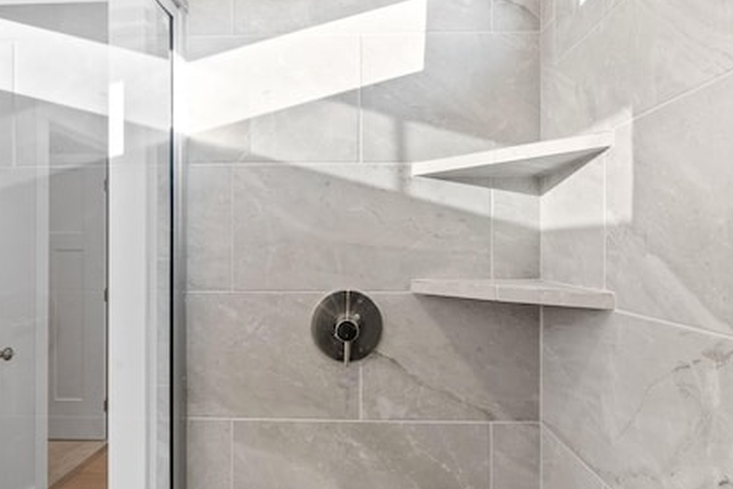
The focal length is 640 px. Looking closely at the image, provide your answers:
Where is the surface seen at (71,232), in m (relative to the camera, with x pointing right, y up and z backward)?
(-0.45, 0.02, -0.97)

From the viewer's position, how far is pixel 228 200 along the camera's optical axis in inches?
56.8

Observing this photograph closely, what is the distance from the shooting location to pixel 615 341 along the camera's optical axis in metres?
1.04

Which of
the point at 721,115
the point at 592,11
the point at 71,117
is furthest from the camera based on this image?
the point at 592,11

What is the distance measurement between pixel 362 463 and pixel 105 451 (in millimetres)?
575

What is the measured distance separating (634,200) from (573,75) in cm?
38

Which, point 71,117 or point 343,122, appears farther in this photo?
point 343,122

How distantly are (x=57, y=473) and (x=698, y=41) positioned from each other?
105 cm

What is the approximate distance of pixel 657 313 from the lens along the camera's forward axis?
891mm

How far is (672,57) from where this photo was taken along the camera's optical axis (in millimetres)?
843

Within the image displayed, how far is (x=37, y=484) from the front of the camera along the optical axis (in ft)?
2.88

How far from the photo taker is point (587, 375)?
1.16m

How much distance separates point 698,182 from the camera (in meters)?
0.79

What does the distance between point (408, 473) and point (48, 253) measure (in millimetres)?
910

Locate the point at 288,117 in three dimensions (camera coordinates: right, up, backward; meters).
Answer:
(-0.17, 0.29, -1.43)

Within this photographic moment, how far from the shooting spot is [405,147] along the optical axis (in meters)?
1.43

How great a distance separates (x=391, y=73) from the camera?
4.68ft

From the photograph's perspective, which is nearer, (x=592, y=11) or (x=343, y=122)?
(x=592, y=11)

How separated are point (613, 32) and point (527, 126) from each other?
414 mm

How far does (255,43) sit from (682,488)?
1170 millimetres

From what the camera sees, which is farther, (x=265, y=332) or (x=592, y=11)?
(x=265, y=332)

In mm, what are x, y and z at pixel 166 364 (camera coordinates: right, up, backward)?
(-426, -255, -1371)

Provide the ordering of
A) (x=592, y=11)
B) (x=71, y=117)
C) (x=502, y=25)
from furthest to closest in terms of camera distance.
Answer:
(x=502, y=25) > (x=592, y=11) > (x=71, y=117)
